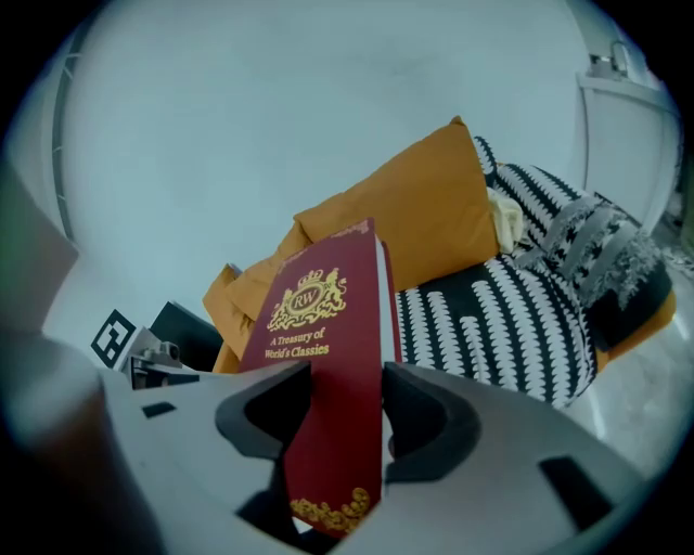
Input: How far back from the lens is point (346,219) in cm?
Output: 39.7
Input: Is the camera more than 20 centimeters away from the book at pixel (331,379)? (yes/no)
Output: no
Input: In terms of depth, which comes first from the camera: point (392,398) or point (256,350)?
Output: point (392,398)
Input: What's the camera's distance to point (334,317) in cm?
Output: 11.5
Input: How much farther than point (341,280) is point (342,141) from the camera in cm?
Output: 26.3
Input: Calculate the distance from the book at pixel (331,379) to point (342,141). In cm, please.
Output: 55.9
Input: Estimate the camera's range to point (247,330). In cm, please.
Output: 70.0
